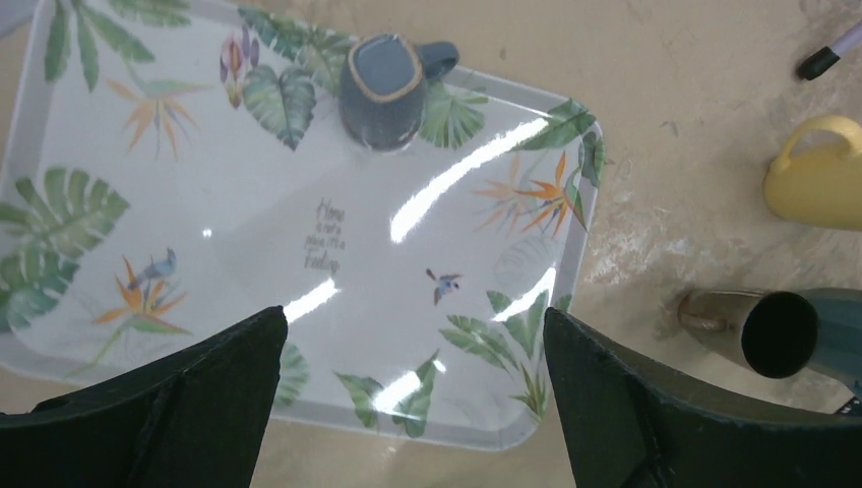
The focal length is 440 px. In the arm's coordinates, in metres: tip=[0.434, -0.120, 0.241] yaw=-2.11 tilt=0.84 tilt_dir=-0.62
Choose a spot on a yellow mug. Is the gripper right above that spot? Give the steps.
Yellow mug: at (818, 173)
Spot straight below the gripper: (401, 274)
Error right in the image: about 0.335 m
Error up in the image: about 0.085 m
Image right, in the arm's axes = (cos(yaw), sin(yaw)) = (cos(-2.11), sin(-2.11)) = (-0.513, -0.858)
Image up, in the arm's axes = (-sin(yaw), cos(yaw)) = (0.858, -0.513)
Move = error right * image right + error up * image up = 0.335 * (-0.513, -0.858) + 0.085 * (0.858, -0.513) = (-0.099, -0.331) m
New position = tip + move = (0.434, -0.120) + (-0.099, -0.331) = (0.335, -0.451) m
Distance to move = sqrt((-0.099)^2 + (-0.331)^2) = 0.345 m
Lined up (within 0.02 m)? 0.345 >= 0.02, so no
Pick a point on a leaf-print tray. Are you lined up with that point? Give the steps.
Leaf-print tray: at (574, 244)
Spot straight below the gripper: (401, 274)
Error right in the image: about 0.149 m
Error up in the image: about 0.026 m
Image right, in the arm's axes = (cos(yaw), sin(yaw)) = (cos(-2.11), sin(-2.11)) = (-0.513, -0.858)
Image up, in the arm's axes = (-sin(yaw), cos(yaw)) = (0.858, -0.513)
Move = error right * image right + error up * image up = 0.149 * (-0.513, -0.858) + 0.026 * (0.858, -0.513) = (-0.054, -0.141) m
New position = tip + move = (0.434, -0.120) + (-0.054, -0.141) = (0.380, -0.261) m
Distance to move = sqrt((-0.054)^2 + (-0.141)^2) = 0.151 m
Lined up (within 0.02 m)? 0.151 >= 0.02, so no
